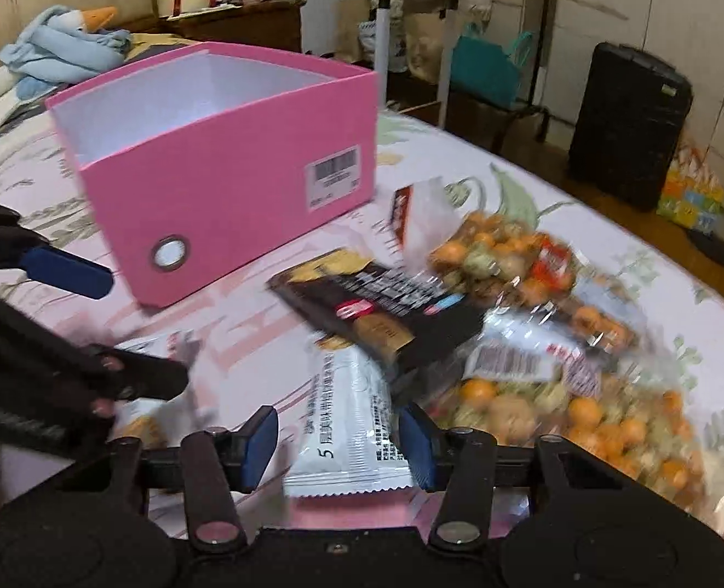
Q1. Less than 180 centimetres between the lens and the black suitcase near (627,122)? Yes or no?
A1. Yes

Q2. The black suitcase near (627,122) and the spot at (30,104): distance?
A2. Measured point to point, the black suitcase near (627,122) and the spot at (30,104) are 172.8 centimetres apart.

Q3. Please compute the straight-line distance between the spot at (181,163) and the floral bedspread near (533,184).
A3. The distance separating the spot at (181,163) and the floral bedspread near (533,184) is roughly 32.8 centimetres.

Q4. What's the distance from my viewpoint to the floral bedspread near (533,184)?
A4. The range from the camera to the floral bedspread near (533,184) is 38.1 centimetres.

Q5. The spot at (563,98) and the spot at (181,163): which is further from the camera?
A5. Out of the spot at (563,98) and the spot at (181,163), the one further from the camera is the spot at (563,98).

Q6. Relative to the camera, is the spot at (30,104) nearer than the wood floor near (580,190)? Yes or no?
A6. Yes

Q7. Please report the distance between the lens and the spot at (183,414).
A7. The range from the camera to the spot at (183,414) is 19.3 centimetres.

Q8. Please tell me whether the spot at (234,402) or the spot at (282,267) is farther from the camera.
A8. As for the spot at (234,402) and the spot at (282,267), the farther away is the spot at (282,267).

